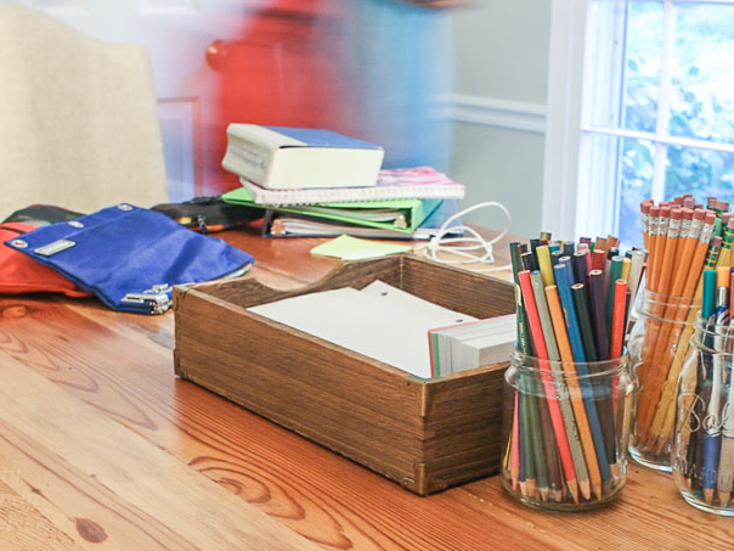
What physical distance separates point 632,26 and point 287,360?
7.13 feet

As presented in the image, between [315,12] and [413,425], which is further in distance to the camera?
[315,12]

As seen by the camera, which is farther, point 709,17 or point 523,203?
point 523,203

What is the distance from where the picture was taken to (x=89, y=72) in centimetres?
206

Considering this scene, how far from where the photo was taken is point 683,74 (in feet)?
8.77

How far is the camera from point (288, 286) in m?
1.43

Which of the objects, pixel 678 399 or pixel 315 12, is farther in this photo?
pixel 315 12

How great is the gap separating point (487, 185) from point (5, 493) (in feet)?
8.36

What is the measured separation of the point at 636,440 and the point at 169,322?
640 millimetres

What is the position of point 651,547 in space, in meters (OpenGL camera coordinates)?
(0.20, -0.19, -0.71)

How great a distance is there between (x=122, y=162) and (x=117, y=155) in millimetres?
19

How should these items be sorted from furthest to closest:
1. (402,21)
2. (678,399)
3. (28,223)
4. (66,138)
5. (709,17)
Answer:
(402,21) → (709,17) → (66,138) → (28,223) → (678,399)

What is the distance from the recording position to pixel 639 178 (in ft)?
9.35

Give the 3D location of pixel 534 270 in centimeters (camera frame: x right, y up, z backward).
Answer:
(12, 0, -75)

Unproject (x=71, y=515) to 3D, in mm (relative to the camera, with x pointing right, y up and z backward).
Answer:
(-222, -180, -771)

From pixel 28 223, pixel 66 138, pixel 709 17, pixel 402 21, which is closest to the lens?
pixel 28 223

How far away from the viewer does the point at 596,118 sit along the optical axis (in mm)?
2915

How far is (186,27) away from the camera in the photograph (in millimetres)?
2971

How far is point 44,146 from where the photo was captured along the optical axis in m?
2.01

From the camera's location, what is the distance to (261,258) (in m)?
1.61

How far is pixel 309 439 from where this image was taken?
0.90 m

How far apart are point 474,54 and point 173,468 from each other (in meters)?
2.52

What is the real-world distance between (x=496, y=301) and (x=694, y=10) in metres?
1.80
